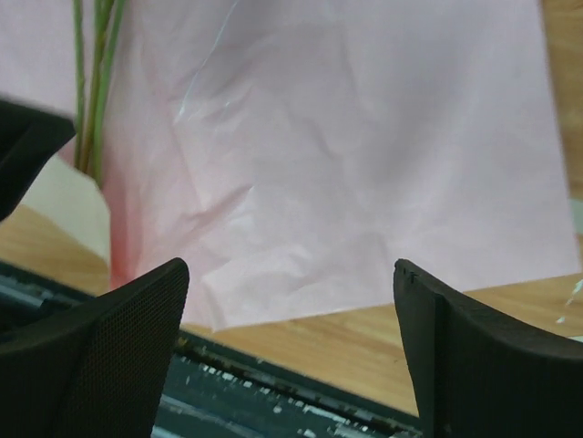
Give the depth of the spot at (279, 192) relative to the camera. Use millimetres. 331 mm
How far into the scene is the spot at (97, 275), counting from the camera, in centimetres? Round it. 42 cm
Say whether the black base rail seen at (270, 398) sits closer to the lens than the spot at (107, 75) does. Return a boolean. false
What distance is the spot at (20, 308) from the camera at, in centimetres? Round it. 46 cm
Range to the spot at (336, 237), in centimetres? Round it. 33 cm
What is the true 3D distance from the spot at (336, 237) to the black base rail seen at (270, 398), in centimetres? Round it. 20 cm
